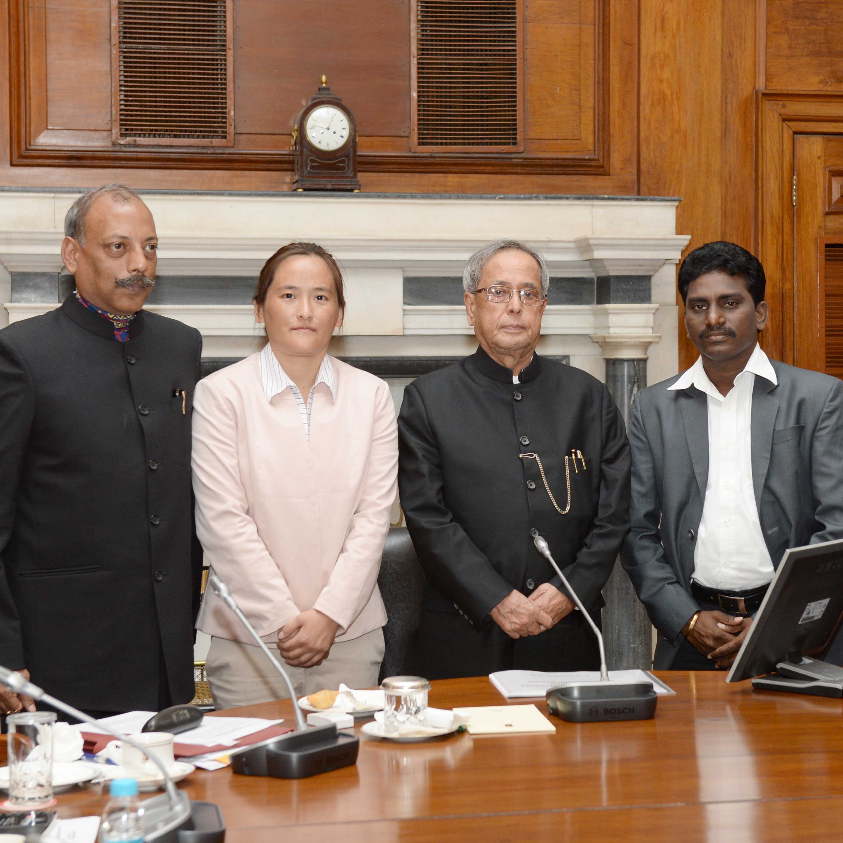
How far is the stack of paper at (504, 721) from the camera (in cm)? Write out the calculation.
Endpoints: (453, 709), (555, 729)
Real span ≈ 18.0 cm
Span in pixels = √((555 - 453)² + (729 - 709)²) = 104 px
Focal length ≈ 1150 px
Depth = focal length × real span / span in pixels = 1150 × 18.0 / 104 = 199.0 cm
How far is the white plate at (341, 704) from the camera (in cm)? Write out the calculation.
Endpoints: (300, 706), (383, 700)
Real span ≈ 14.9 cm
Span in pixels = √((383 - 300)² + (706 - 700)²) = 83 px
Depth = focal length × real span / span in pixels = 1150 × 14.9 / 83 = 206.4 cm
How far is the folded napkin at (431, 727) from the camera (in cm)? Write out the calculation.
Endpoints: (367, 732), (467, 722)
Real span ≈ 16.8 cm
Span in pixels = √((467 - 367)² + (732 - 722)²) = 100 px
Depth = focal length × real span / span in pixels = 1150 × 16.8 / 100 = 193.2 cm
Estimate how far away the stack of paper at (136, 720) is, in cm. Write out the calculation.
Endpoints: (76, 724), (257, 731)
Real span ≈ 29.9 cm
Span in pixels = √((257 - 76)² + (731 - 724)²) = 181 px
Depth = focal length × real span / span in pixels = 1150 × 29.9 / 181 = 190.0 cm
